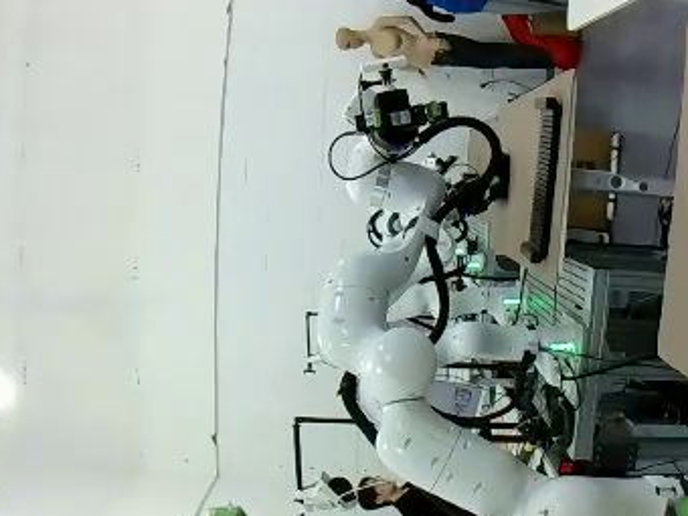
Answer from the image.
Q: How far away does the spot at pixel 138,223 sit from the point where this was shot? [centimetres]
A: The spot at pixel 138,223 sits about 495.4 centimetres away.
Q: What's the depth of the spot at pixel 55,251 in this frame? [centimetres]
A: Depth: 496.0 centimetres.
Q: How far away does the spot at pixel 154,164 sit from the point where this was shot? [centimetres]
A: It's roughly 490.6 centimetres from the lens.
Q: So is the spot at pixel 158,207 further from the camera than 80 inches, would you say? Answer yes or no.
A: Yes
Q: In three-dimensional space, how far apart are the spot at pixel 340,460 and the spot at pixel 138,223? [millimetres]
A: Best guess: 2191 millimetres.
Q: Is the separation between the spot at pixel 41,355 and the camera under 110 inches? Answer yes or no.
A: No
